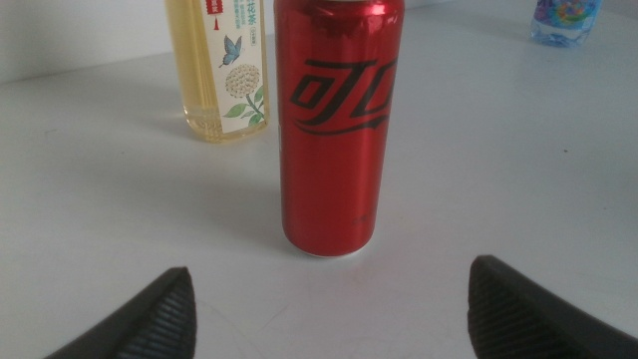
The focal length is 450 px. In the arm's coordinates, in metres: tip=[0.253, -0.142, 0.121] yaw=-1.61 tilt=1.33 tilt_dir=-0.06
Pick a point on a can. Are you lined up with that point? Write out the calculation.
Can: at (335, 130)
Where the gripper would land if it went straight down: below the image
Error right in the image ≈ 0.005 m
Error up in the image ≈ 0.100 m
Image right, in the arm's axes = (cos(yaw), sin(yaw)) = (cos(-1.61), sin(-1.61)) = (-0.039, -0.999)
Image up, in the arm's axes = (-sin(yaw), cos(yaw)) = (0.999, -0.039)
Move = error right × image right + error up × image up = 0.005 × (-0.039, -0.999) + 0.100 × (0.999, -0.039) = (0.100, -0.009) m
New position = tip + move = (0.253, -0.142) + (0.100, -0.009) = (0.353, -0.151) m
Length of the move = √(0.100² + (-0.009)²) = 0.100 m
Lined up (within 0.02 m)? 0.100 ≥ 0.02, so no
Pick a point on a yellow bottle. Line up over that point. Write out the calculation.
Yellow bottle: at (220, 69)
Where the gripper would land if it went straight down: below the image
Error right in the image ≈ -0.070 m
Error up in the image ≈ 0.224 m
Image right, in the arm's axes = (cos(yaw), sin(yaw)) = (cos(-1.61), sin(-1.61)) = (-0.039, -0.999)
Image up, in the arm's axes = (-sin(yaw), cos(yaw)) = (0.999, -0.039)
Move = error right × image right + error up × image up = -0.070 × (-0.039, -0.999) + 0.224 × (0.999, -0.039) = (0.227, 0.061) m
New position = tip + move = (0.253, -0.142) + (0.227, 0.061) = (0.480, -0.081) m
Length of the move = √(0.227² + 0.061²) = 0.235 m
Lined up already (within 0.02 m)? 0.235 ≥ 0.02, so no
